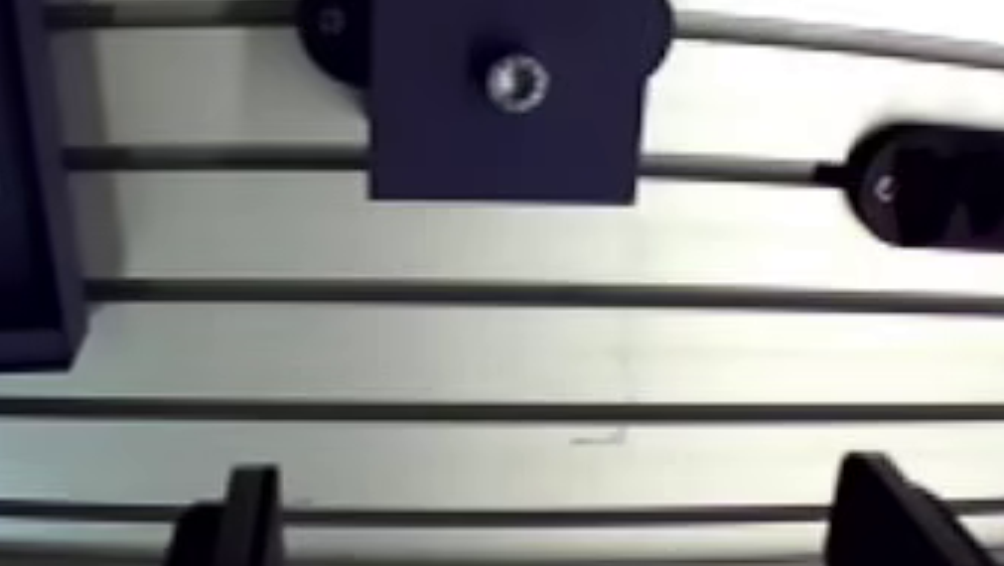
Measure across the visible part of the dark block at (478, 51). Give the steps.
True size ≈ 7.6 cm
Opposite edges: (373, 49), (659, 57)
Size in the image = √((659 - 373)² + (57 - 49)²) = 286 px
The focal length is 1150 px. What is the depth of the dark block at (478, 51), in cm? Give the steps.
Depth = focal length × true size / size in the image = 1150 × 7.6 / 286 = 30.6 cm
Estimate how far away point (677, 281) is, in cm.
40.1
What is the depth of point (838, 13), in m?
0.348
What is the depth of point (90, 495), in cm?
44.9
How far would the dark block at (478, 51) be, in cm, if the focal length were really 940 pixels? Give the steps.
Depth = focal length × true size / size in the image = 940 × 7.6 / 286 = 25.0 cm
